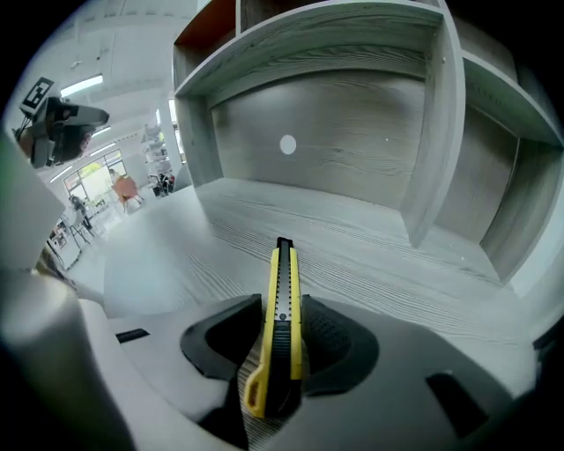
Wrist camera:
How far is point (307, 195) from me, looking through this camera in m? 0.288
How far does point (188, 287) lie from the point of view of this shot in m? 0.120
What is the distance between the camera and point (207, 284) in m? 0.123
